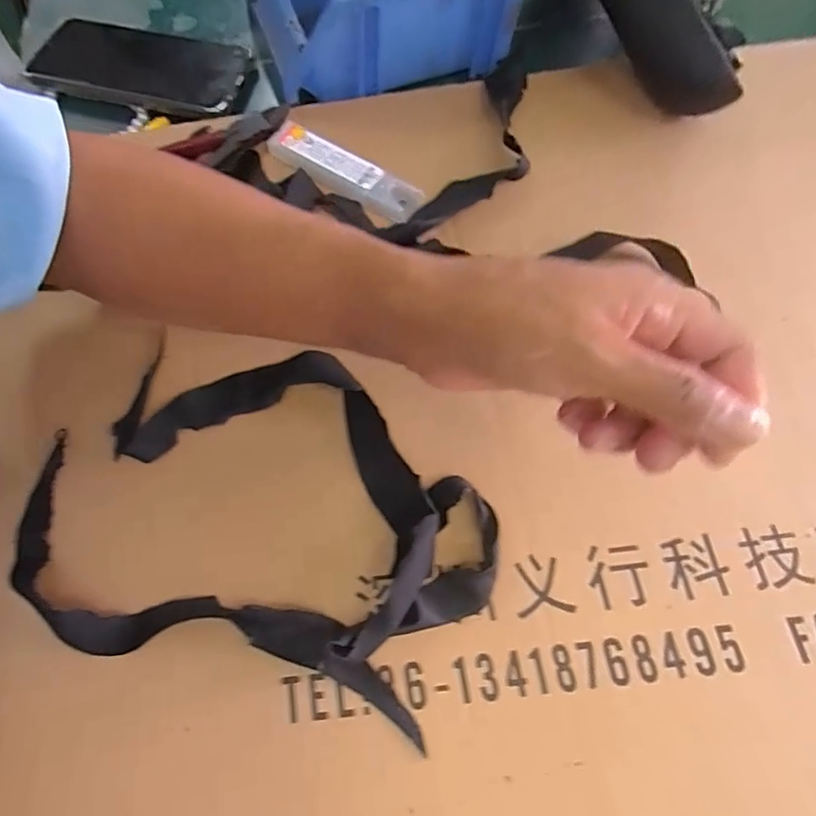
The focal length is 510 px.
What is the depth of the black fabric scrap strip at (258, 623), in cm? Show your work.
Edge pixels: (47, 456), (493, 587)
Physical span ≈ 23.5 cm
Span in pixels = sqrt((493 - 47)^2 + (587 - 456)^2) = 465 px
Distance from the camera = focal length * physical span / span in pixels = 510 * 23.5 / 465 = 25.8 cm
